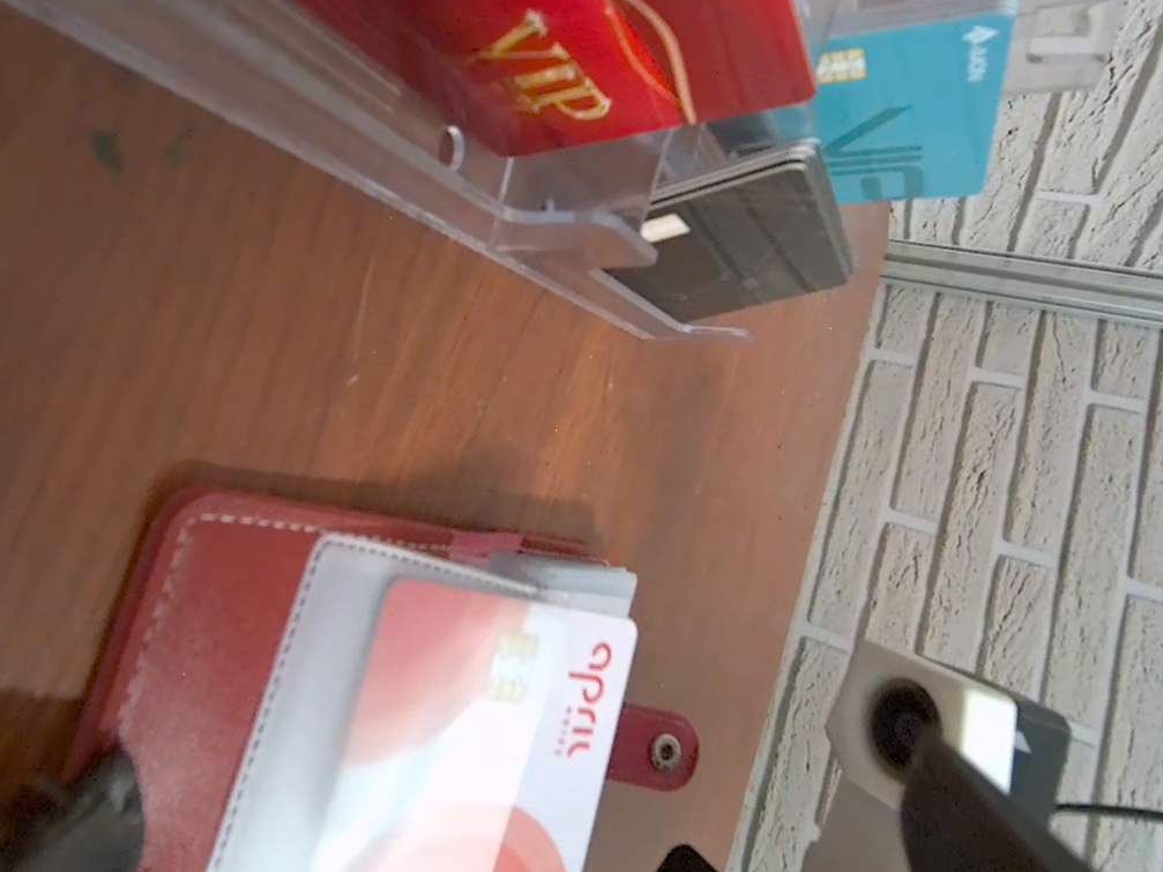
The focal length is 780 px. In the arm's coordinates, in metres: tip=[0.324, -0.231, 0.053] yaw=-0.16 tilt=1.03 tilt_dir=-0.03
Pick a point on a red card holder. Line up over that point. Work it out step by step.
Red card holder: at (217, 590)
Where the gripper would land: (328, 687)
Error right in the picture ≈ -0.009 m
Error up in the picture ≈ 0.019 m
Picture right, in the arm's axes = (cos(yaw), sin(yaw)) = (cos(-0.16), sin(-0.16)) = (0.987, -0.159)
Picture up, in the arm's axes = (-sin(yaw), cos(yaw)) = (0.159, 0.987)
Move = error right * picture right + error up * picture up = -0.009 * (0.987, -0.159) + 0.019 * (0.159, 0.987) = (-0.006, 0.020) m
Goal = tip + move = (0.324, -0.231) + (-0.006, 0.020) = (0.318, -0.211) m
Distance to move = sqrt((-0.006)^2 + 0.020^2) = 0.021 m
Lined up before the move (within 0.02 m)? 0.021 >= 0.02, so no
